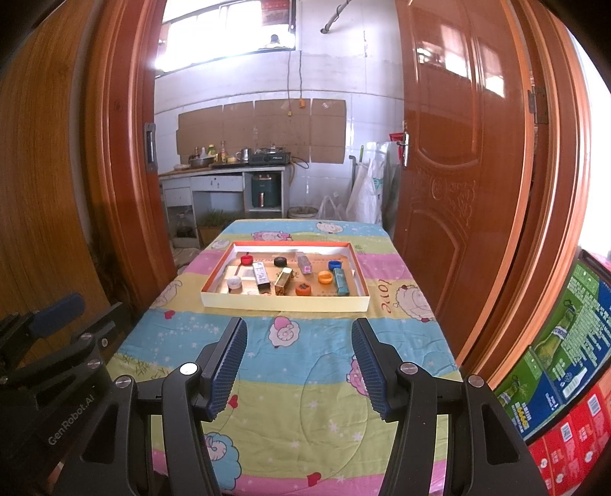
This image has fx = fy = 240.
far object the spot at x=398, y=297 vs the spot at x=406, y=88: the spot at x=406, y=88
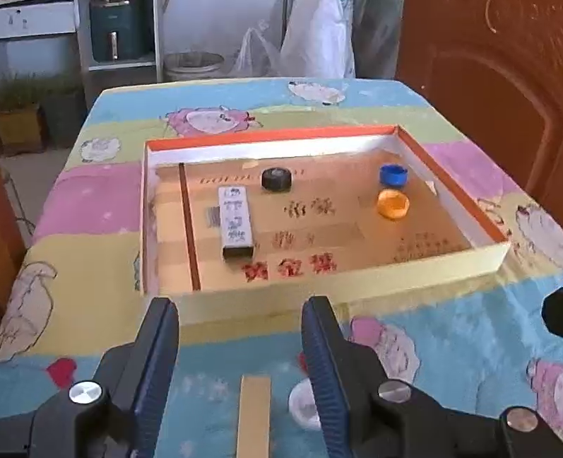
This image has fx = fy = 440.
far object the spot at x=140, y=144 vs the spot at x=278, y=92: the spot at x=278, y=92
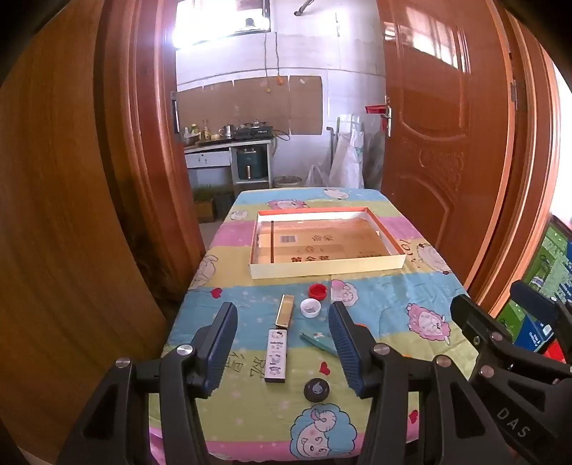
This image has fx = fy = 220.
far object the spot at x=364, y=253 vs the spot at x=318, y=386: the spot at x=364, y=253
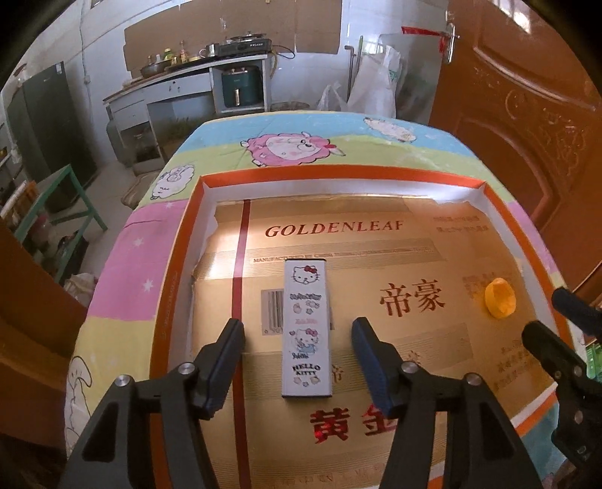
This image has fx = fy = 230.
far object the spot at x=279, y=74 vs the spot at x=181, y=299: the spot at x=279, y=74
